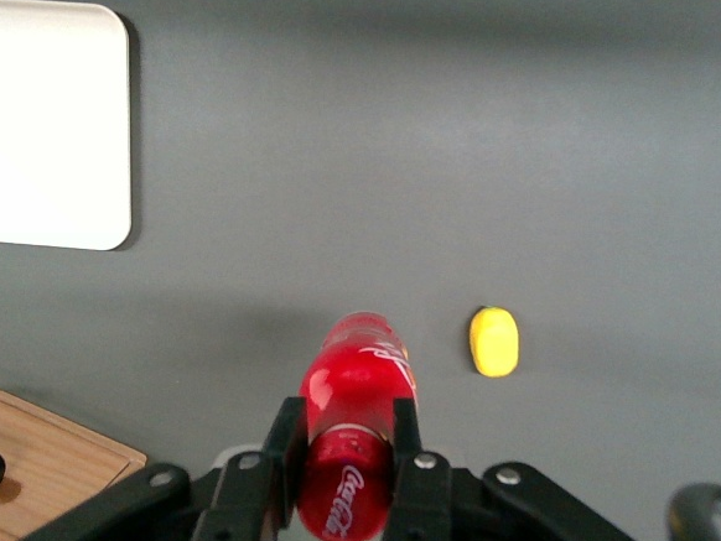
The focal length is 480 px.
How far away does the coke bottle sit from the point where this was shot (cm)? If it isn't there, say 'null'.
Somewhere near 18.3 centimetres.

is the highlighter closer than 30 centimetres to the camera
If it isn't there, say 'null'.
null

